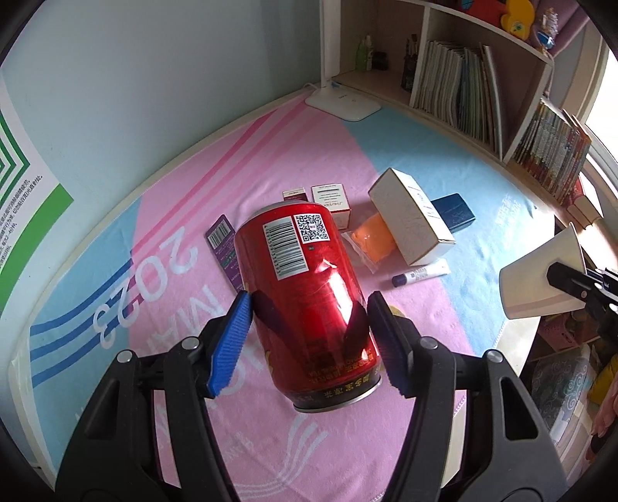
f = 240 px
depth of the point at (x=170, y=365)
In centimeters, please. Answer: approx. 6.2 centimeters
How far does the point at (x=400, y=116) lie from the point of view of this shot, in centimeters? Answer: approx. 45.1 centimeters
Give the depth of the point at (x=128, y=346) relative to the camera. In centimeters, please. Answer: approx. 22.6 centimeters
How much depth separates the point at (x=163, y=409) from the point at (x=471, y=207), in centimeters? Answer: approx. 12.7 centimeters
What's the distance between the point at (x=170, y=365) and the point at (x=400, y=116), in centimeters? Answer: approx. 56.0 centimeters
How far away does the point at (x=272, y=291) sit from the point where this was shot, in centimeters? Answer: approx. 11.2 centimeters
